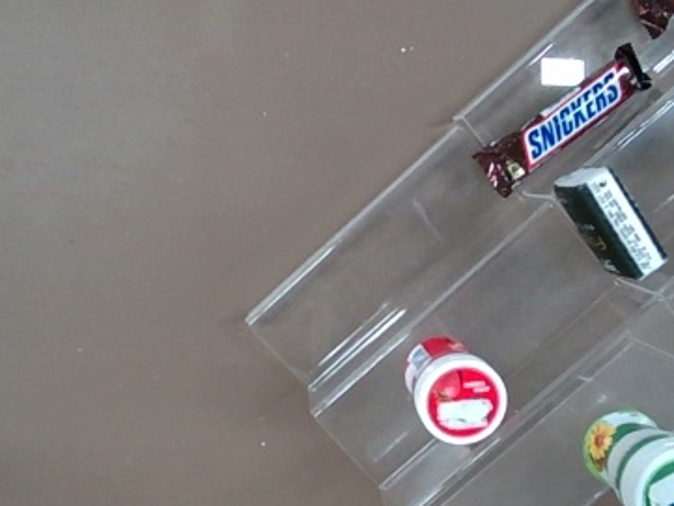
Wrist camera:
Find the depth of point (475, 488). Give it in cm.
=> approximately 53.5 cm
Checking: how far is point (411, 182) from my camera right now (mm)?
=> approximately 598 mm
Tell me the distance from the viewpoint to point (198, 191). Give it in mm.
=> approximately 602 mm
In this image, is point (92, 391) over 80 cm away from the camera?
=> no
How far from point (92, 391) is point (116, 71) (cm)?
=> approximately 26.2 cm
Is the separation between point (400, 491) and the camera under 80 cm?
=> yes
